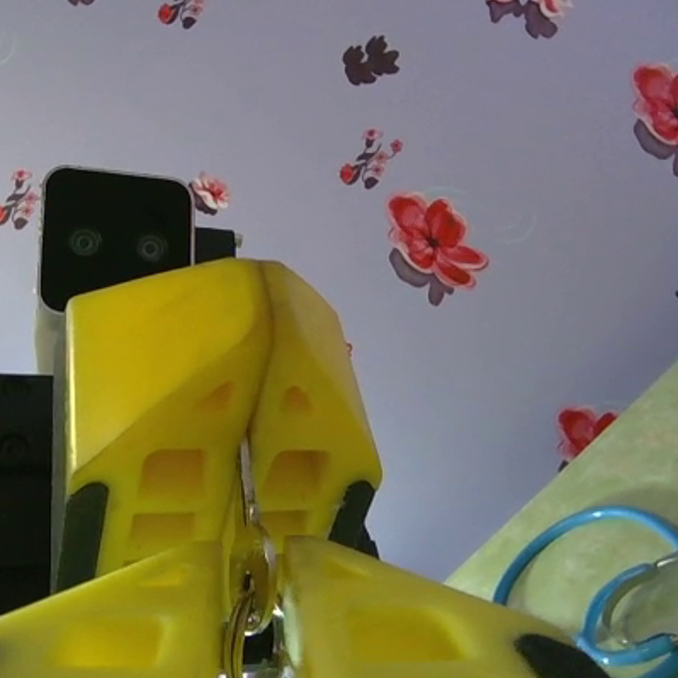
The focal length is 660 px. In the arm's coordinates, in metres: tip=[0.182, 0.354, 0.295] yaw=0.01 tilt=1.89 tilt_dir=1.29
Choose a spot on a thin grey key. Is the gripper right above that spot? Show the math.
Thin grey key: at (247, 476)
Where the gripper would land: (253, 569)
Gap right in the picture ≈ 0.007 m
Gap up in the picture ≈ 0.004 m
Picture right, in the arm's axes = (cos(yaw), sin(yaw)) = (cos(0.01), sin(0.01)) = (1.000, 0.010)
Picture up, in the arm's axes = (-sin(yaw), cos(yaw)) = (-0.010, 1.000)
Move = gap right × picture right + gap up × picture up = 0.007 × (1.000, 0.010) + 0.004 × (-0.010, 1.000) = (0.007, 0.004) m
New position = tip + move = (0.182, 0.354) + (0.007, 0.004) = (0.189, 0.358) m
Length of the move = √(0.007² + 0.004²) = 0.008 m
Lined up (within 0.02 m)? 0.008 < 0.02, so yes
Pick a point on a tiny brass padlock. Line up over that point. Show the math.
Tiny brass padlock: at (254, 581)
Where the gripper would land: (253, 569)
Gap right in the picture ≈ -0.005 m
Gap up in the picture ≈ 0.014 m
Picture right, in the arm's axes = (cos(yaw), sin(yaw)) = (cos(0.01), sin(0.01)) = (1.000, 0.010)
Picture up, in the arm's axes = (-sin(yaw), cos(yaw)) = (-0.010, 1.000)
Move = gap right × picture right + gap up × picture up = -0.005 × (1.000, 0.010) + 0.014 × (-0.010, 1.000) = (-0.005, 0.014) m
New position = tip + move = (0.182, 0.354) + (-0.005, 0.014) = (0.177, 0.368) m
Length of the move = √((-0.005)² + 0.014²) = 0.015 m
Lined up before moving (within 0.02 m)? 0.015 < 0.02, so yes
